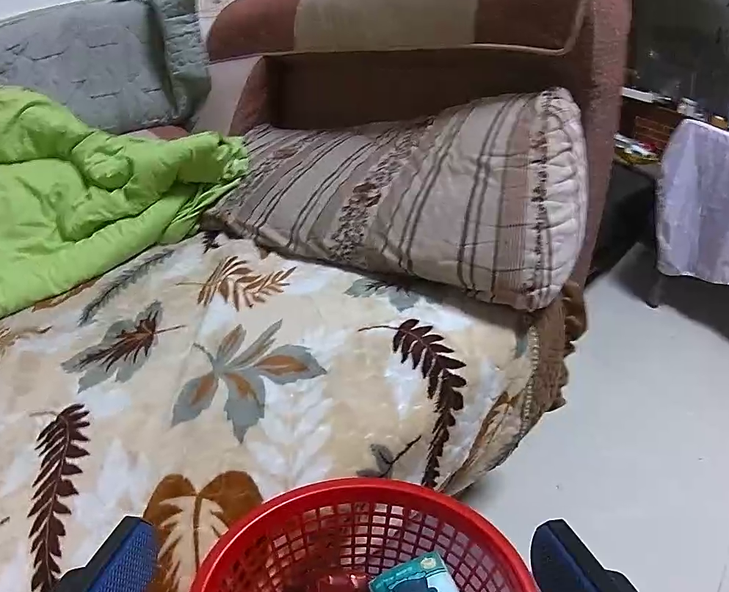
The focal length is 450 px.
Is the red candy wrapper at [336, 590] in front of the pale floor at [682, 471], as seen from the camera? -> Yes.
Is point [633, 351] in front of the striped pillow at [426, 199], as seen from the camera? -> No.
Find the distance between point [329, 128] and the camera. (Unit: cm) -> 90 cm.
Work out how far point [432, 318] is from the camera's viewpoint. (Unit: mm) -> 499 mm.
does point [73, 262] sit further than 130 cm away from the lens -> No.
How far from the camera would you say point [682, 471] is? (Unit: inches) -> 32 in.
